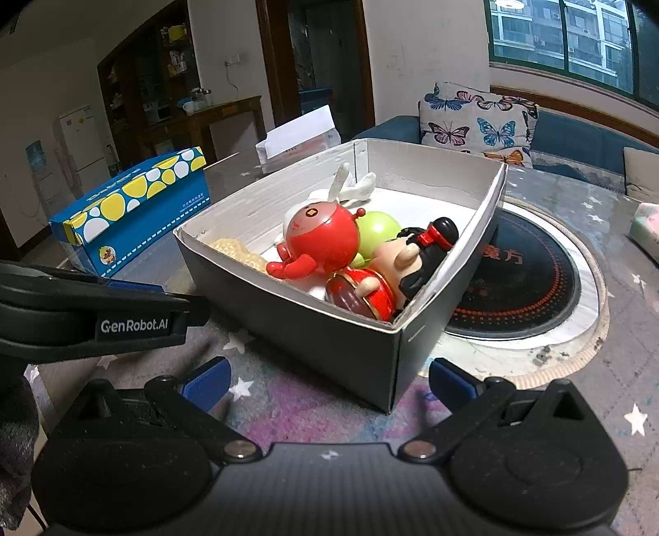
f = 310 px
[request] Could you estimate how far the surface at [295, 84] is from the camera?
[reply] Around 7.4 feet.
[request] Looking at this photo, what's the depth of the surface at [407, 414]?
[reply] Around 0.5 feet.
[request] Does the surface at [298, 346] appear closer to the camera than the surface at [282, 58] in this picture? Yes or no?
[reply] Yes.
[request] Compute the depth of the surface at [340, 80] in camera coordinates.
[reply] Around 10.8 feet.
[request] Looking at this photo, what's the depth of the surface at [453, 168]?
[reply] Around 1.1 feet.
[request] Not the pixel distance, the real one: how far is the surface at [295, 84] from the surface at [340, 80]?
[reply] Around 4.6 feet.
